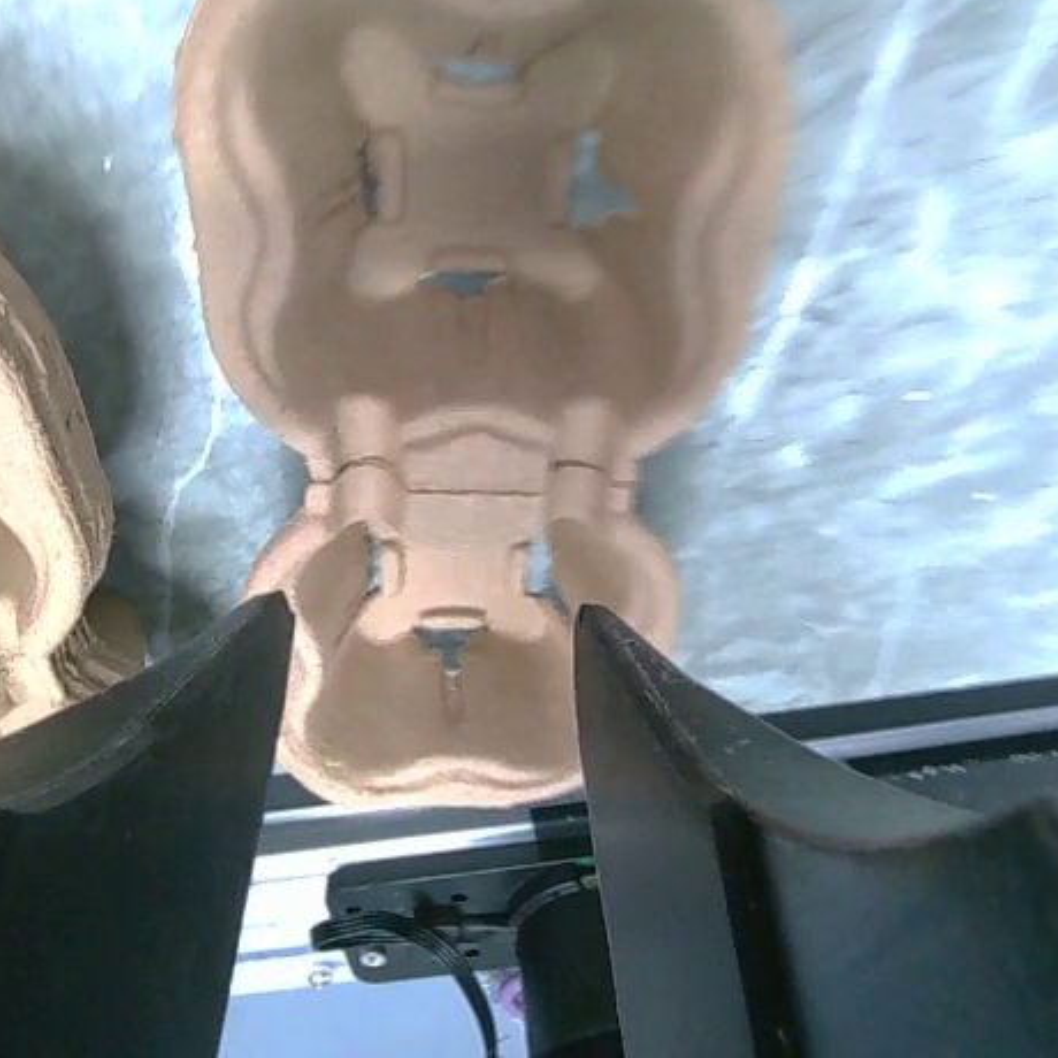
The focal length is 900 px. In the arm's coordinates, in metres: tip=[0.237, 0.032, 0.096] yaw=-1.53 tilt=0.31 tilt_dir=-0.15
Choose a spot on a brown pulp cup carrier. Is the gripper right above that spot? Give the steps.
Brown pulp cup carrier: pixel (389, 113)
Spot straight below the gripper: (427, 465)
Offset right in the picture: about -0.006 m
Offset up in the picture: about 0.063 m
Picture right, in the arm's axes = (cos(yaw), sin(yaw)) = (cos(-1.53), sin(-1.53)) = (0.041, -0.999)
Picture up, in the arm's axes = (-sin(yaw), cos(yaw)) = (0.999, 0.041)
Move = offset right * picture right + offset up * picture up = -0.006 * (0.041, -0.999) + 0.063 * (0.999, 0.041) = (0.063, 0.009) m
Target = tip + move = (0.237, 0.032) + (0.063, 0.009) = (0.300, 0.041) m
Distance to move = sqrt(0.063^2 + 0.009^2) = 0.064 m
Lined up (within 0.02 m)? 0.064 >= 0.02, so no
